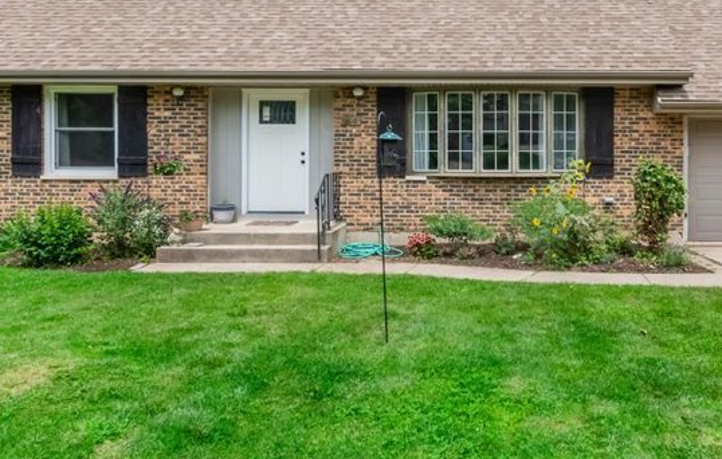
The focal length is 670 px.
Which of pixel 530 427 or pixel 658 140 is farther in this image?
pixel 658 140

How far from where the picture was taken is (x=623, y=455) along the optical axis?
11.1ft

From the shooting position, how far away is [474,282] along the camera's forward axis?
7245mm

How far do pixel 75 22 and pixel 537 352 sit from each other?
8863 mm

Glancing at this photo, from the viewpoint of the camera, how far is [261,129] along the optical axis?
1002 cm

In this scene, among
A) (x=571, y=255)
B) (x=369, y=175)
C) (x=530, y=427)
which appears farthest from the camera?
(x=369, y=175)

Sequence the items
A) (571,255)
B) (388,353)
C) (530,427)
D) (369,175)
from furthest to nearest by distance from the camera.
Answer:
(369,175)
(571,255)
(388,353)
(530,427)

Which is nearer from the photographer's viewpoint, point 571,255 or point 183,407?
point 183,407

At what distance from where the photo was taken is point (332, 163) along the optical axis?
9781mm

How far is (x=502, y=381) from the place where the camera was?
4.42m

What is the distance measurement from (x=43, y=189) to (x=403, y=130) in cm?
521

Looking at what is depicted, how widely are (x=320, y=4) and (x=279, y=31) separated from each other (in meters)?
1.02

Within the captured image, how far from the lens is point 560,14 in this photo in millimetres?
9783

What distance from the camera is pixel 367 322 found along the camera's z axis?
5.82 m

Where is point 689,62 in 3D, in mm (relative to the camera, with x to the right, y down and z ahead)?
(5081, -2567, 9514)

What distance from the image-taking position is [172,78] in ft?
30.6

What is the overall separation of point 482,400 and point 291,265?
465 centimetres

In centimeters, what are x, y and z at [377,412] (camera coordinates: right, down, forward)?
(13, 103, 407)

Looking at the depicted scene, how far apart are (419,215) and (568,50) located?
125 inches

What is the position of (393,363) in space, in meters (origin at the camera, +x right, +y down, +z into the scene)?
(0.26, 0.90, 4.84)

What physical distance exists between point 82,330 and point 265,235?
11.0ft

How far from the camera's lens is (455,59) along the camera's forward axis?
9043 millimetres
